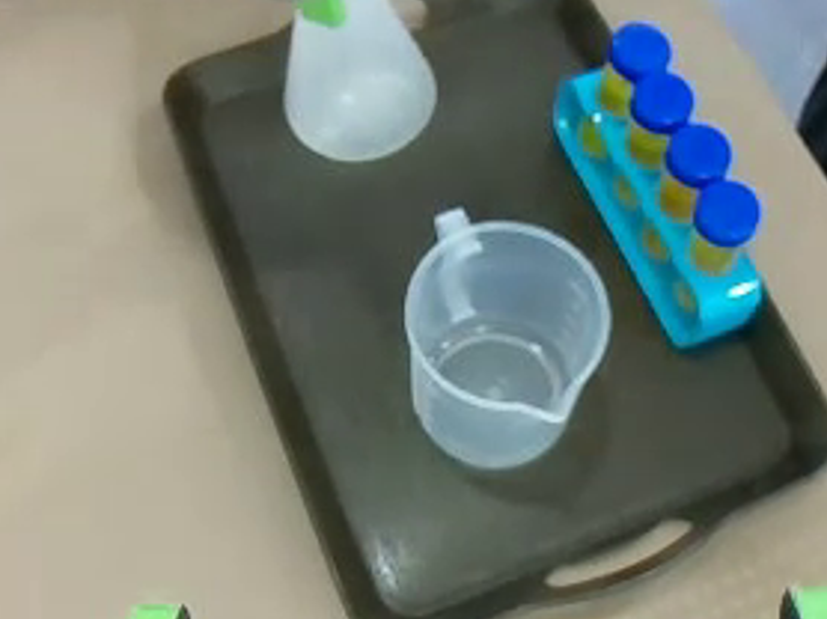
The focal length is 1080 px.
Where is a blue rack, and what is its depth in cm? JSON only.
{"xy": [697, 308], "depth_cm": 57.7}
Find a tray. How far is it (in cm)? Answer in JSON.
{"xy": [685, 435], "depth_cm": 59.8}
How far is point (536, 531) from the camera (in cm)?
57.2
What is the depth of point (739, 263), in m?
0.58
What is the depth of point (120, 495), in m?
0.57
